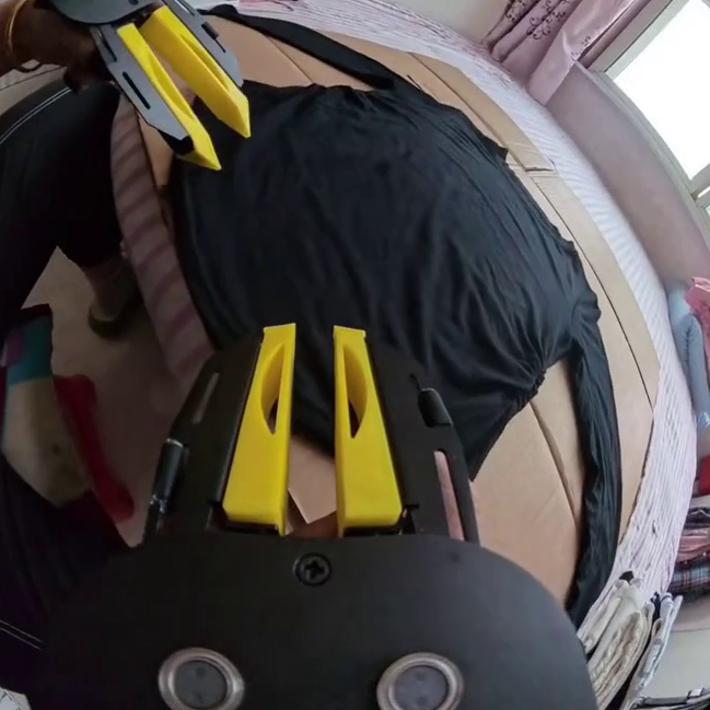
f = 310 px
* **range the spot at 301,362 to the spot at 507,221 (cm):** 48.3
* **the spot at 279,208 camera range (cm):** 29.7
* **depth to the spot at 301,362 (cm):** 25.7
* **the spot at 573,237 range from camera (cm):** 69.5
